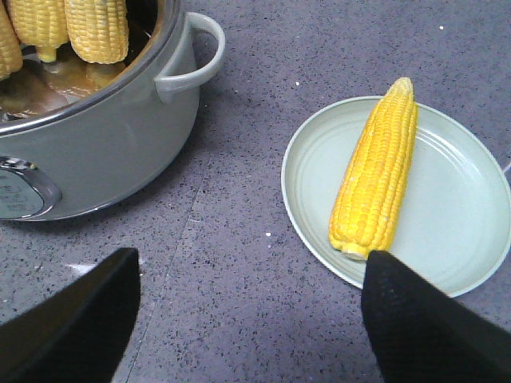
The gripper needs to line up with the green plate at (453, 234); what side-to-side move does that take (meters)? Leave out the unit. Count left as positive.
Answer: -0.171
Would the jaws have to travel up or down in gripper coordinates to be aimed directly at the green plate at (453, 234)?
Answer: down
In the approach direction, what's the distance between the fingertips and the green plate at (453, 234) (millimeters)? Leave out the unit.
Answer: 199
